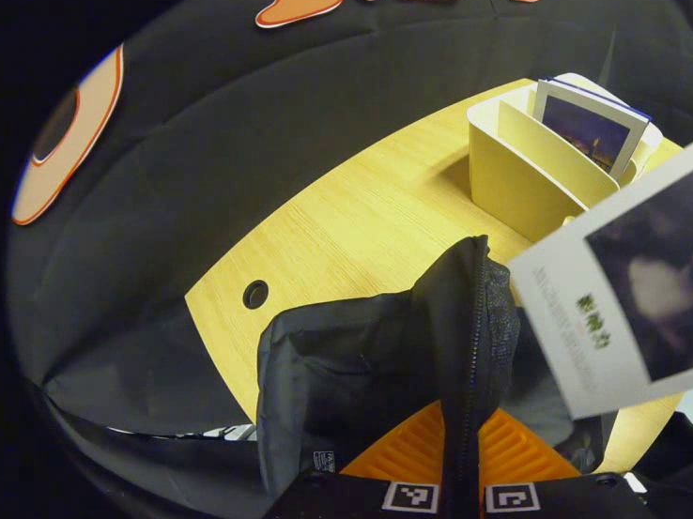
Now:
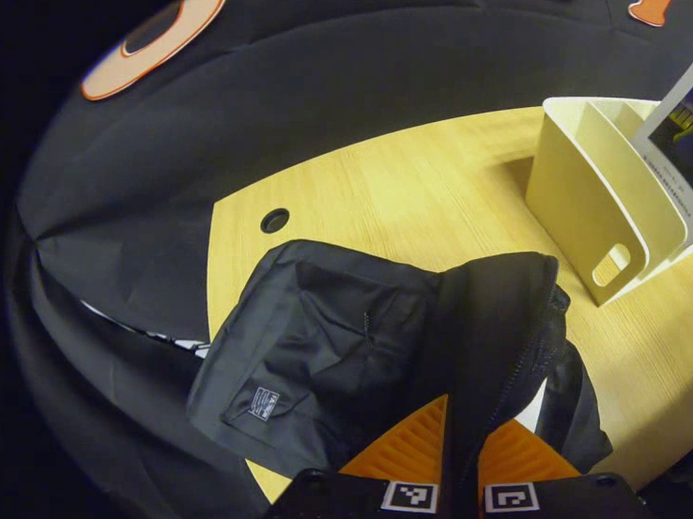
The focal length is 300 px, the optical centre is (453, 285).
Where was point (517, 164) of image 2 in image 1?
[453, 169]
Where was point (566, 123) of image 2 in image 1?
[488, 125]
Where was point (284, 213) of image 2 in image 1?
[260, 284]
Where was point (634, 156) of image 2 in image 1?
[549, 134]
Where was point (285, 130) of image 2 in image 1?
[228, 204]
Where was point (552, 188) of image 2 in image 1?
[492, 183]
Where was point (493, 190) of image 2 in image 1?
[440, 199]
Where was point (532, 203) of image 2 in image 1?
[480, 200]
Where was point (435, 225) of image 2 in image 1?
[406, 248]
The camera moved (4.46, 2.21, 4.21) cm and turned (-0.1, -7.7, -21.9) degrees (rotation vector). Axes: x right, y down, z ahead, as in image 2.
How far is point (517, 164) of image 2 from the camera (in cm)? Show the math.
Same point in image 1: (453, 169)
Lens distortion: too large to triangulate
Depth ≈ 49.9 cm
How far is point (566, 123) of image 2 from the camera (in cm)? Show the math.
Same point in image 1: (488, 125)
Lens distortion: too large to triangulate
Depth ≈ 33.3 cm
